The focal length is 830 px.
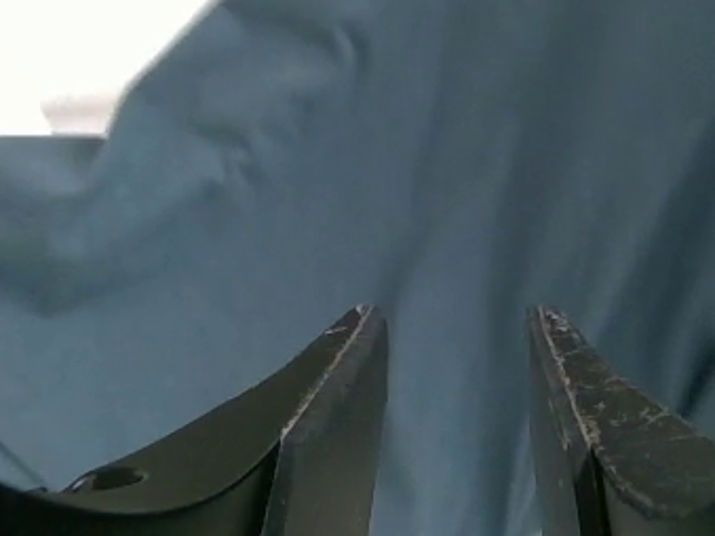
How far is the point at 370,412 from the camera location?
134mm

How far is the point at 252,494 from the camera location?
73 millimetres

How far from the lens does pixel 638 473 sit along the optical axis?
0.232 feet

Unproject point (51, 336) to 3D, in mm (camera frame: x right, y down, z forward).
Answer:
(-127, 28, 372)

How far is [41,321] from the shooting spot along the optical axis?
0.37 m

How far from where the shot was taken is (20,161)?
383mm

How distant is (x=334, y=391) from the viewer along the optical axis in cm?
10.4

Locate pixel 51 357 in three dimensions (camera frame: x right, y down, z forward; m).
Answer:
(-0.126, 0.037, 0.370)

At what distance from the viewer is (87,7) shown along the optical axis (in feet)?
1.57

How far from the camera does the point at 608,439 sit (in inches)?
3.24

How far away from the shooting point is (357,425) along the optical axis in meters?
0.12

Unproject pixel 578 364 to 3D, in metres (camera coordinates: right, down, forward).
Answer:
(0.030, 0.013, 0.108)
